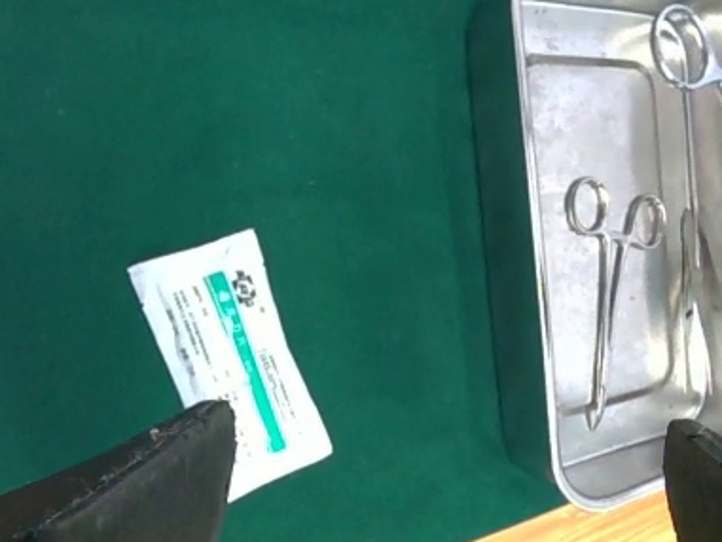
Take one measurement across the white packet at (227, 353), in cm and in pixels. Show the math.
Actual size ≈ 9.1 cm
Edge pixels: (191, 251), (272, 477)
Size in pixels = √((272 - 191)² + (477 - 251)²) = 240 px
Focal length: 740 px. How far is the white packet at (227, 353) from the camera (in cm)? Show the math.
Distance = focal length × actual size / size in pixels = 740 × 9.1 / 240 = 28.1 cm
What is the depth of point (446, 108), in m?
0.321
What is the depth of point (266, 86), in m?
0.278
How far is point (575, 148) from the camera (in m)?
0.362
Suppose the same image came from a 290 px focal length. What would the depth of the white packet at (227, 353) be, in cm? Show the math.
Distance = focal length × actual size / size in pixels = 290 × 9.1 / 240 = 11.0 cm
